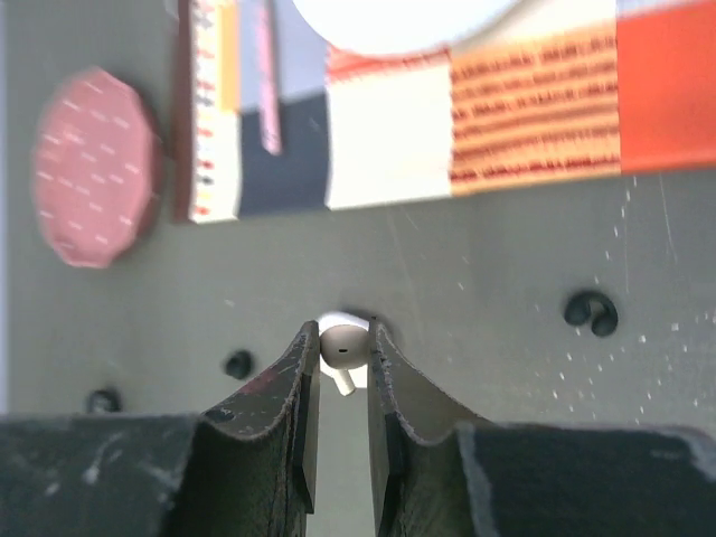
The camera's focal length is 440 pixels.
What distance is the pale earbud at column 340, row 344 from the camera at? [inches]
5.6 in
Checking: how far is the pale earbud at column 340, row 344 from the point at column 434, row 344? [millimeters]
156 mm
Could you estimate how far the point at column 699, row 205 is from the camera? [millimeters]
218 mm
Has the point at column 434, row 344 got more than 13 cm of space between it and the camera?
yes
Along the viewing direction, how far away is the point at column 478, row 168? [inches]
10.4 in
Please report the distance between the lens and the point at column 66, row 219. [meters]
0.477 m
